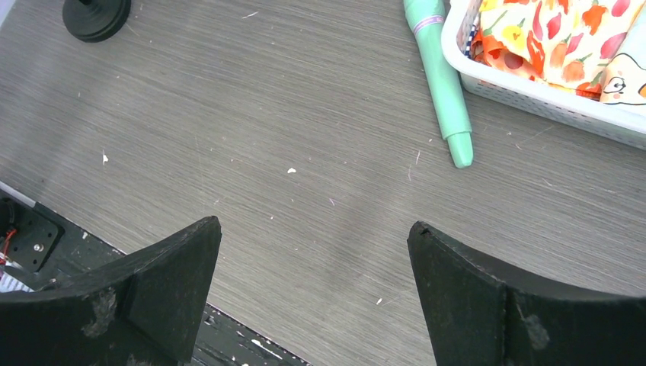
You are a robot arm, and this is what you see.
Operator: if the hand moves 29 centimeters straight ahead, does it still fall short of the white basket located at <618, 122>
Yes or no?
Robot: No.
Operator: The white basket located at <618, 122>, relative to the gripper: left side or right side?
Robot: Hmm, right.
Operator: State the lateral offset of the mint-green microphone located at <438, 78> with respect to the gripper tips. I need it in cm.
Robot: For the mint-green microphone located at <438, 78>: 13.7 centimeters to the right.
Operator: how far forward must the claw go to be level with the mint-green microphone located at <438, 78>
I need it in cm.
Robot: About 24.6 centimeters, forward only.
